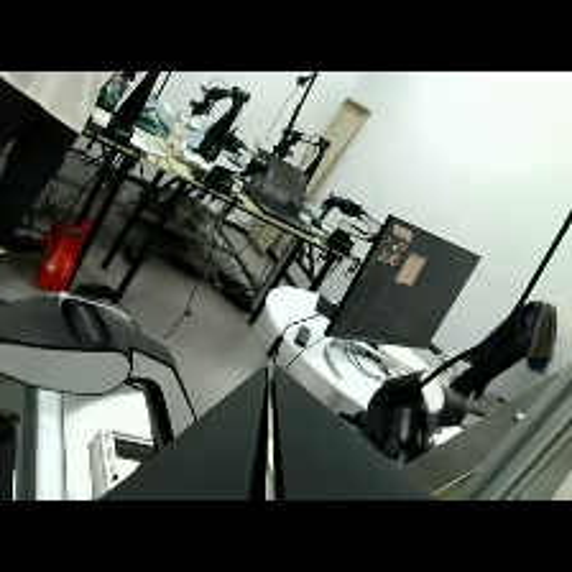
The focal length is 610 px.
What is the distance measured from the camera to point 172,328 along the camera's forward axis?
10.281ft

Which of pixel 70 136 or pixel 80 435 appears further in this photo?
pixel 70 136

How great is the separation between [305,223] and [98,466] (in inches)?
92.96

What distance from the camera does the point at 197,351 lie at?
10.101ft

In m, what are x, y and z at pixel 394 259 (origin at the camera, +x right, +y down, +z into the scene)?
(0.339, -0.096, 1.626)

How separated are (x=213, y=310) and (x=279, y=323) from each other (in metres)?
1.89

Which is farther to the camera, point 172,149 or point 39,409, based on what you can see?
point 172,149

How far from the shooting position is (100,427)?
0.97m

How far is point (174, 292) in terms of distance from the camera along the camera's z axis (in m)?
3.56

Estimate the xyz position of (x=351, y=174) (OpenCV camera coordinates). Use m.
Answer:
(0.577, -0.825, 4.191)

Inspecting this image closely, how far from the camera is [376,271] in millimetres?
1605

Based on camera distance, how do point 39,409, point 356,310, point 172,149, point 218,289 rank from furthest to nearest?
point 218,289, point 172,149, point 356,310, point 39,409

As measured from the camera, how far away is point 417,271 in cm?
174.6

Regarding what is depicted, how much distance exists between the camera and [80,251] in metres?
2.70

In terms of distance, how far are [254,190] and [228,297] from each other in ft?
3.87

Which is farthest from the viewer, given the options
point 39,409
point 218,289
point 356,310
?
point 218,289

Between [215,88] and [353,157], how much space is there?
4.615 feet

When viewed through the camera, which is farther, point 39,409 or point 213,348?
point 213,348

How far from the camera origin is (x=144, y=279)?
3.47 metres

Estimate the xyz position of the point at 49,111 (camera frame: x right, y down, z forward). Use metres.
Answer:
(-0.711, -0.606, 2.010)

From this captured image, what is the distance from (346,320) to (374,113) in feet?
9.54

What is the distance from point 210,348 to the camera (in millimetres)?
3194

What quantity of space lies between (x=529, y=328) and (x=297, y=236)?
3.763 ft
